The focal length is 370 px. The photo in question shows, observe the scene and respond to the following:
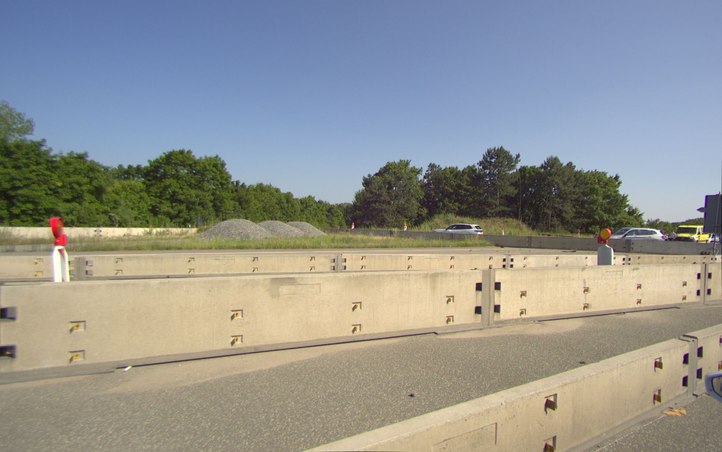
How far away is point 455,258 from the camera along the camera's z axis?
11.8 m

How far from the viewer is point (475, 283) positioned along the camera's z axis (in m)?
5.84

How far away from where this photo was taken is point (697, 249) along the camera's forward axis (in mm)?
19949

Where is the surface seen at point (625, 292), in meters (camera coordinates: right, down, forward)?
(5.05, 1.18, 7.15)

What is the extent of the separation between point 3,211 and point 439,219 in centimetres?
4096

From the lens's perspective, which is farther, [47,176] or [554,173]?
[554,173]

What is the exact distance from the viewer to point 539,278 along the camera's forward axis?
20.4 ft

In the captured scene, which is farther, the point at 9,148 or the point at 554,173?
the point at 554,173

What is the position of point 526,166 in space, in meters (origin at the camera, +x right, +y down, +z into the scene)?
(23.79, -8.68, 54.05)

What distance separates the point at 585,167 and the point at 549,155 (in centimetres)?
1156

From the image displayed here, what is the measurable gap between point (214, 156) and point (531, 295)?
55439mm

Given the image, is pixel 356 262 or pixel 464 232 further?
pixel 464 232

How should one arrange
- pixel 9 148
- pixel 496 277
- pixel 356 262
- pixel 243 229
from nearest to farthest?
pixel 496 277 → pixel 356 262 → pixel 243 229 → pixel 9 148

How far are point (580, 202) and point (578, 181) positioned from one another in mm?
2897

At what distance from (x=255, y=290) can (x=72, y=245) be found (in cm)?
1571

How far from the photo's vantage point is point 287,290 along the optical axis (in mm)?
4535

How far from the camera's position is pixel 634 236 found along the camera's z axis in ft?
80.2

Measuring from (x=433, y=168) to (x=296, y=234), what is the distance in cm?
4489

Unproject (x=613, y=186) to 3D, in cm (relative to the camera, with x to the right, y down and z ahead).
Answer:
(3692, -601, 5468)

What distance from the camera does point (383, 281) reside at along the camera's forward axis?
5029mm

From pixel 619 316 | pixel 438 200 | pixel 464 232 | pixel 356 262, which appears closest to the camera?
pixel 619 316

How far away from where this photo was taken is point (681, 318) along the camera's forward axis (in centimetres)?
649

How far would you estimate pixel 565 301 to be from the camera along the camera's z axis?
21.3ft
